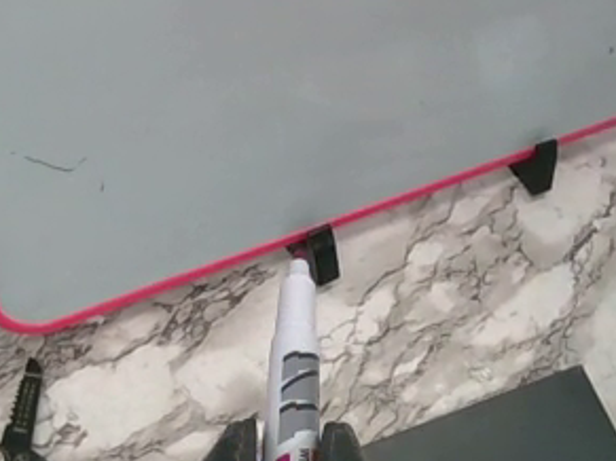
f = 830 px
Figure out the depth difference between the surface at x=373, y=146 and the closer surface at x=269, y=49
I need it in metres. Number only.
0.062
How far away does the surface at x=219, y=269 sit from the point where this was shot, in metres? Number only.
0.408
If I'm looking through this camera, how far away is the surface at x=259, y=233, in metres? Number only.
0.404
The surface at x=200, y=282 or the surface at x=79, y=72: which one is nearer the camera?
surface at x=79, y=72
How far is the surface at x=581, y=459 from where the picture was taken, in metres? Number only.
0.371
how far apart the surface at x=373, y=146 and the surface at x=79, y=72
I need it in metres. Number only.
0.148
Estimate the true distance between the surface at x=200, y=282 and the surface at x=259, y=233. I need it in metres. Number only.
0.041
